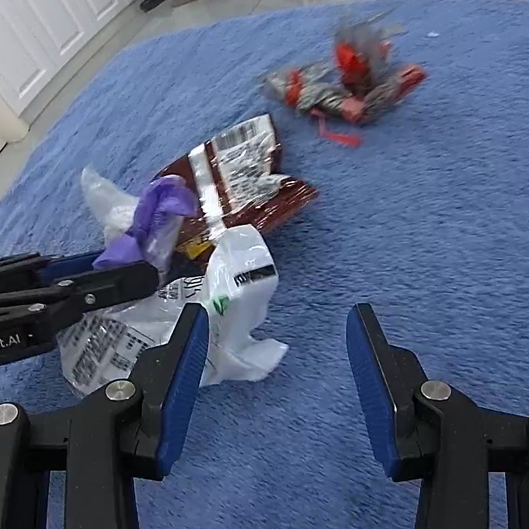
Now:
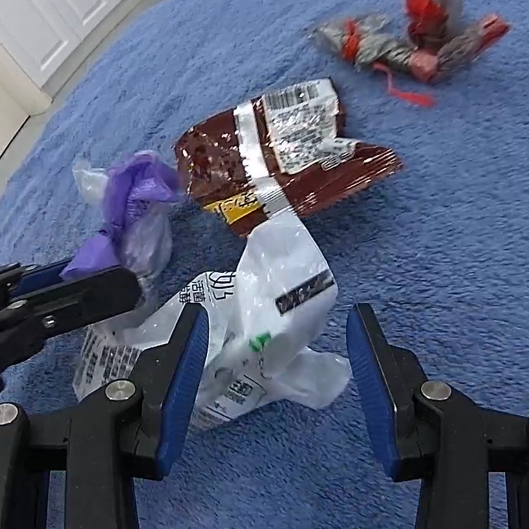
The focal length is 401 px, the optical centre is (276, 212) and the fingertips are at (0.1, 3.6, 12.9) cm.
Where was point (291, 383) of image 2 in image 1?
[232, 361]
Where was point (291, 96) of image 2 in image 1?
[237, 136]
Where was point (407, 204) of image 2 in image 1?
[330, 226]
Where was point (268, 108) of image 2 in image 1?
[218, 147]
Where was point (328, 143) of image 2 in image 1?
[264, 178]
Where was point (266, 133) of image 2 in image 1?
[218, 169]
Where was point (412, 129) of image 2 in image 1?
[340, 164]
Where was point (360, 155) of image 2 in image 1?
[287, 189]
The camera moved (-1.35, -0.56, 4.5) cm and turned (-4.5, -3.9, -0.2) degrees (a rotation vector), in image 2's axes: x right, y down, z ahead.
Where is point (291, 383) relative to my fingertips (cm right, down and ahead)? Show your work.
Same point in image 1: (232, 361)
Lens distortion: large, but it mostly cancels out here
Without the rotation = (232, 361) rotated by (4.5, 3.9, 0.2) degrees = (260, 325)
Parallax in y = 325 - 383 = -58 px
Pixels from centre = 325 - 212 = 113 px
Depth = (focal length · move down - pixels from centre · move ahead) / parallax = (401 · (-0.56) - 113 · 4.5) / (-58) = (-224.56 - 508.5) / (-58) = -733.06 / (-58) = 12.6 cm
Right of the camera ≈ 0.5 cm
Down from the camera ≈ 5.7 cm
From the fingertips = (right, down, depth) - fingertips = (0.5, 5.7, 12.6) - (0.1, 3.6, 12.9) = (0.4, 2.1, -0.3) cm
Between the fingers? no
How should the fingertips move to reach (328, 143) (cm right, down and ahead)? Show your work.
Same point in image 1: (264, 178)
Lens distortion: small
Without the rotation = (264, 178) rotated by (4.5, 3.9, 0.2) degrees = (292, 146)
Parallax in x = 292 - 328 = -36 px
Pixels from centre = 292 - 276 = 16 px
Depth = (focal length · move right - pixels from centre · move ahead) / parallax = (401 · (-1.35) - 16 · 4.5) / (-36) = (-541.35 - 72) / (-36) = -613.35 / (-36) = 17.0 cm
Right of the camera = (x - centre x) · depth / focal length = (328 - 276) · 17.0 / 401 = 2.2 cm
Down from the camera = (y - centre y) · depth / focal length = (143 - 212) · 17.0 / 401 = -2.9 cm
From the fingertips = (right, down, depth) - fingertips = (2.2, -2.9, 17.0) - (0.1, 3.6, 12.9) = (2.1, -6.5, 4.1) cm
Between the fingers? no
